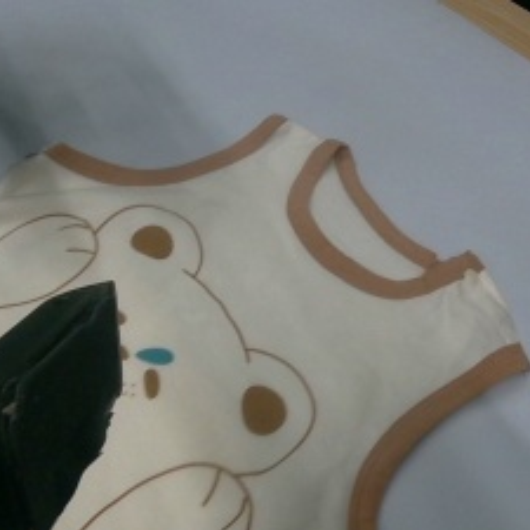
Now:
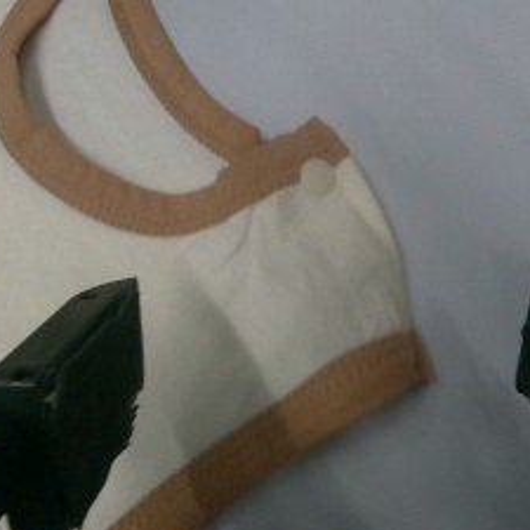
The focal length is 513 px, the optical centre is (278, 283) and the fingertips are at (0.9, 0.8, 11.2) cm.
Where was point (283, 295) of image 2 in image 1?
[463, 326]
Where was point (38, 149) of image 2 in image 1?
[328, 254]
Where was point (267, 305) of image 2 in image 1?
[455, 330]
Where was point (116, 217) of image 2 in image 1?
[370, 289]
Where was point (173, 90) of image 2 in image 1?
[387, 233]
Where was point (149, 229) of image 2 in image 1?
[389, 295]
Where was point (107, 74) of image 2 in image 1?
[350, 221]
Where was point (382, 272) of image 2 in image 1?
[507, 318]
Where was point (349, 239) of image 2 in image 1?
[490, 304]
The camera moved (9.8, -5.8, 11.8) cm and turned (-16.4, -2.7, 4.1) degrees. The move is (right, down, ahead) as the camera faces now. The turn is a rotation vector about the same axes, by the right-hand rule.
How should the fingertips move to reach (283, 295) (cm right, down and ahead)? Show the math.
Same point in image 1: (463, 326)
Lens distortion: small
With the camera's turn undone = (463, 326) rotated by (16.4, 2.7, -4.1) degrees = (493, 162)
Disparity in x = 493 - 283 = 210 px
Pixels from centre = 493 - 278 = 215 px
Depth = (focal length × move right - pixels from centre × move ahead) / disparity = (513 × 9.8 - 215 × 11.8) / 210 = (5027.4 - 2537) / 210 = 2490.4 / 210 = 11.9 cm
Right of the camera = (x - centre x) × depth / focal length = (283 - 278) × 11.9 / 513 = 0.1 cm
Down from the camera = (y - centre y) × depth / focal length = (295 - 283) × 11.9 / 513 = 0.3 cm
From the fingertips = (right, down, depth) - fingertips = (0.1, 0.3, 11.9) - (0.9, 0.8, 11.2) = (-0.8, -0.5, 0.7) cm
Is that point where the fingertips would close? maybe
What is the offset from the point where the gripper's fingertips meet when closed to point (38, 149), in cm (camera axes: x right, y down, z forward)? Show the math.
Same point in image 1: (328, 254)
Lens distortion: small
With the camera's turn undone = (328, 254) rotated by (16.4, 2.7, -4.1) degrees = (349, 95)
Disparity in x = 349 - 38 = 311 px
Pixels from centre = 349 - 278 = 71 px
Depth = (focal length × move right - pixels from centre × move ahead) / disparity = (513 × 9.8 - 71 × 11.8) / 311 = (5027.4 - 837.8) / 311 = 4189.6 / 311 = 13.5 cm
Right of the camera = (x - centre x) × depth / focal length = (38 - 278) × 13.5 / 513 = -6.3 cm
Down from the camera = (y - centre y) × depth / focal length = (149 - 283) × 13.5 / 513 = -3.5 cm
From the fingertips = (right, down, depth) - fingertips = (-6.3, -3.5, 13.5) - (0.9, 0.8, 11.2) = (-7.2, -4.3, 2.3) cm
Is that point where the fingertips would close? no
